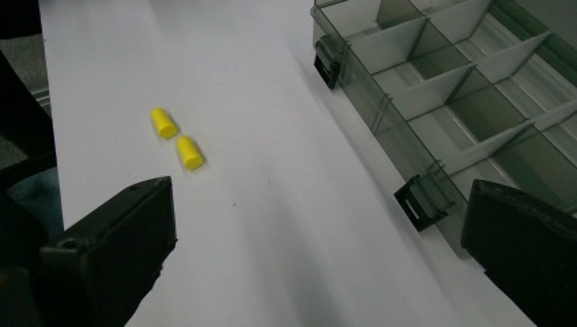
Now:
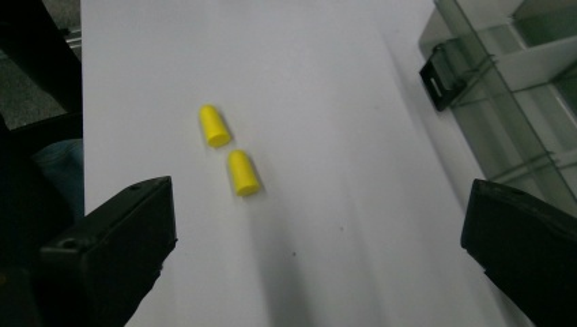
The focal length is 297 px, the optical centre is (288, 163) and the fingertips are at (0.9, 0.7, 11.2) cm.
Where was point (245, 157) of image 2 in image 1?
[189, 140]
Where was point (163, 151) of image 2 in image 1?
[125, 148]
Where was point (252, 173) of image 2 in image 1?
[196, 151]
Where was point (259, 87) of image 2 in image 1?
[196, 91]
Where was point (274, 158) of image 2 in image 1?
[213, 139]
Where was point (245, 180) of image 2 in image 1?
[189, 155]
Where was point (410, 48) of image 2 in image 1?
[307, 50]
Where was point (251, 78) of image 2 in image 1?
[189, 85]
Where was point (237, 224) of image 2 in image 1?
[188, 190]
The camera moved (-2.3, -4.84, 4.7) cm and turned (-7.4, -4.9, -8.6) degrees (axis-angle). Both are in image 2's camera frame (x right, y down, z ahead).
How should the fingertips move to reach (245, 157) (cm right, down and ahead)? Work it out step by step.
Match in image 1: (189, 140)
Lens distortion: small
Corrected for the turn = (189, 140) rotated by (7.4, 4.9, 8.6) degrees = (222, 89)
Shift in y = 89 − 157 = -68 px
Pixels from centre = 89 − 163 = -74 px
Depth = (focal length × move down − pixels from centre × move ahead) ÷ shift = (297 × (-4.84) − (-74) × 4.7) ÷ (-68) = (-1437.48 − (-347.8)) ÷ (-68) = -1089.68 ÷ (-68) = 16.0 cm
Right of the camera = (x − centre x) × depth ÷ focal length = (245 − 288) × 16.0 ÷ 297 = -2.3 cm
Down from the camera = (y − centre y) × depth ÷ focal length = (157 − 163) × 16.0 ÷ 297 = -0.3 cm
From the fingertips = (right, down, depth) − fingertips = (-2.3, -0.3, 16.0) − (0.9, 0.7, 11.2) = (-3.2, -1.0, 4.8) cm
Is that point where the fingertips would close? no
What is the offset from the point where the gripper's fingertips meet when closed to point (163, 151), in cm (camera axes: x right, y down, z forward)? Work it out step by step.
Match in image 1: (125, 148)
Lens distortion: small
Corrected for the turn = (125, 148) rotated by (7.4, 4.9, 8.6) degrees = (161, 89)
Shift in y = 89 − 151 = -62 px
Pixels from centre = 89 − 163 = -74 px
Depth = (focal length × move down − pixels from centre × move ahead) ÷ shift = (297 × (-4.84) − (-74) × 4.7) ÷ (-62) = (-1437.48 − (-347.8)) ÷ (-62) = -1089.68 ÷ (-62) = 17.6 cm
Right of the camera = (x − centre x) × depth ÷ focal length = (163 − 288) × 17.6 ÷ 297 = -7.4 cm
Down from the camera = (y − centre y) × depth ÷ focal length = (151 − 163) × 17.6 ÷ 297 = -0.7 cm
From the fingertips = (right, down, depth) − fingertips = (-7.4, -0.7, 17.6) − (0.9, 0.7, 11.2) = (-8.3, -1.4, 6.4) cm
Is that point where the fingertips would close? no
